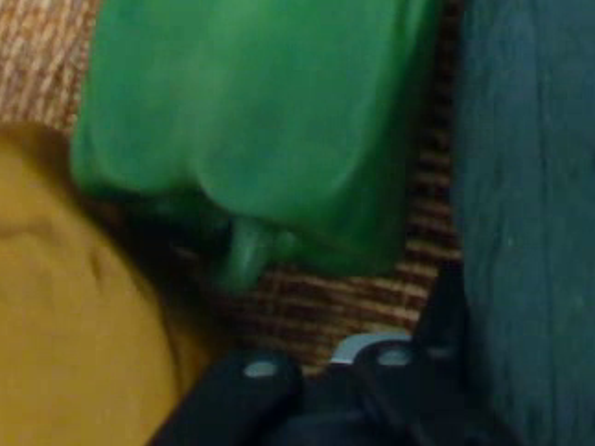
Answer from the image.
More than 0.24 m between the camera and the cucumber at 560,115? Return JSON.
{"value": false}

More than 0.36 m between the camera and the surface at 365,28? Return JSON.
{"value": false}

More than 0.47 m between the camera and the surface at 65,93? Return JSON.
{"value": false}

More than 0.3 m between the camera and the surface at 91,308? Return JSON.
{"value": false}

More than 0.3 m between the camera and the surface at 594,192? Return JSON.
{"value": false}

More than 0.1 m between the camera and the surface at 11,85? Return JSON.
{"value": true}

